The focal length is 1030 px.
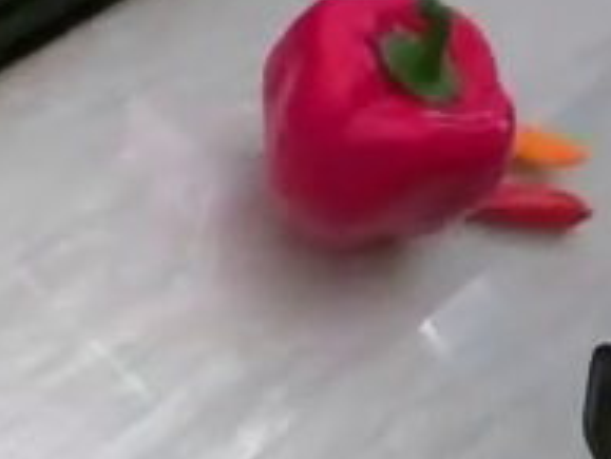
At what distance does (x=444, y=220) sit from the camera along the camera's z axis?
1.078 feet

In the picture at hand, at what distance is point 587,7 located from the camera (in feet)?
1.450

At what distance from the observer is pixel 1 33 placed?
0.354 meters

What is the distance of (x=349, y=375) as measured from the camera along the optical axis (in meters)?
0.339

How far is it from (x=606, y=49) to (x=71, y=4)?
0.214 metres

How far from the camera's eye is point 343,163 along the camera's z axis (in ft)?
0.986

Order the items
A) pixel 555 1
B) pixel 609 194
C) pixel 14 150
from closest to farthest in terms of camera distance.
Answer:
1. pixel 14 150
2. pixel 609 194
3. pixel 555 1

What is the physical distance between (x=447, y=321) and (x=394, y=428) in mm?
44

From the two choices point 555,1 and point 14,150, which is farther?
point 555,1

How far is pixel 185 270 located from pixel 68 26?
0.351ft

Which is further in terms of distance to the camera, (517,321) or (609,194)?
(609,194)

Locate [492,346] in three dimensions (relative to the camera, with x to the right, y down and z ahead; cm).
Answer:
(6.0, 3.9, 35.6)

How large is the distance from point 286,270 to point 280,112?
6.1 cm

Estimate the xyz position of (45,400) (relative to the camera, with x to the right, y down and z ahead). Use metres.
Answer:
(-0.081, 0.053, 0.310)

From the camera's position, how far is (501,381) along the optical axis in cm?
35.1

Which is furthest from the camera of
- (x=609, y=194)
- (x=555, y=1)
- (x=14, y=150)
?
(x=555, y=1)

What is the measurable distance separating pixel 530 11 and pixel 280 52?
0.497ft

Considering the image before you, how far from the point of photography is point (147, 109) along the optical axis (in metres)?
0.368

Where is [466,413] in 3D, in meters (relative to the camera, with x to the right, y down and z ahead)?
(0.050, 0.059, 0.343)

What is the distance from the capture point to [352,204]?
0.310 m

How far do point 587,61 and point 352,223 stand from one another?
0.160 metres

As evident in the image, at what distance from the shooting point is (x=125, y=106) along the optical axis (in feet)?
1.203

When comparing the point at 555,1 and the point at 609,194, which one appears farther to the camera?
the point at 555,1
